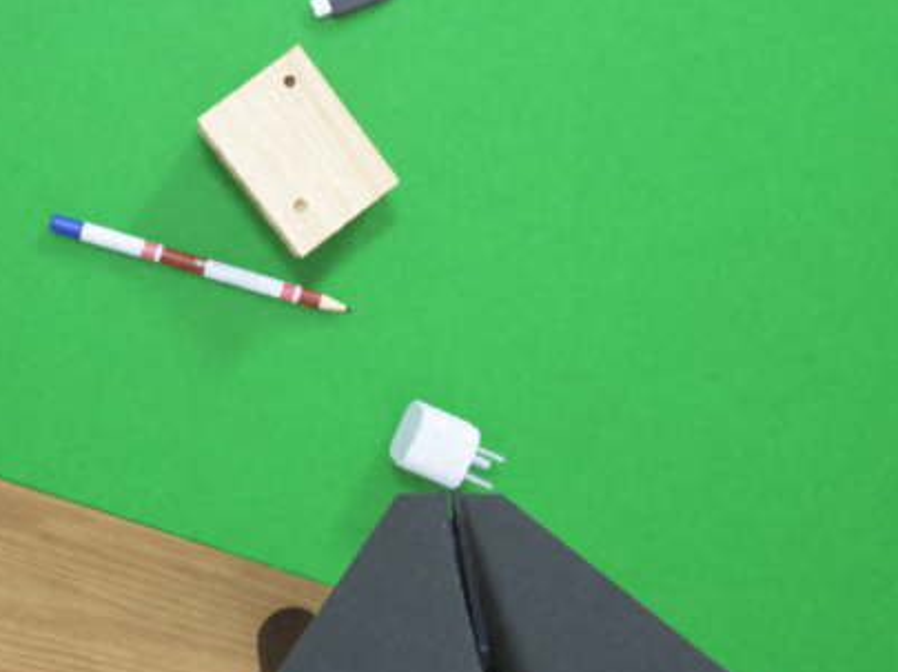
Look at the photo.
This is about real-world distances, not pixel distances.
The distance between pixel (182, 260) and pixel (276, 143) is 66 mm.
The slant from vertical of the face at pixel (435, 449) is 90 degrees.
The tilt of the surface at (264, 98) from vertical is 90 degrees.
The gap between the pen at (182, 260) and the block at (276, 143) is 12 mm.
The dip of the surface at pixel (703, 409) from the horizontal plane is 0 degrees.
